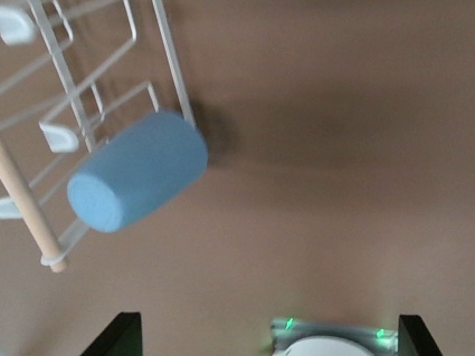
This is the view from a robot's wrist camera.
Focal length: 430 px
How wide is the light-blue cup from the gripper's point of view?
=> About 3 inches.
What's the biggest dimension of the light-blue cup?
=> About 5 inches.
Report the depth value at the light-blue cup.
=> About 14 inches.
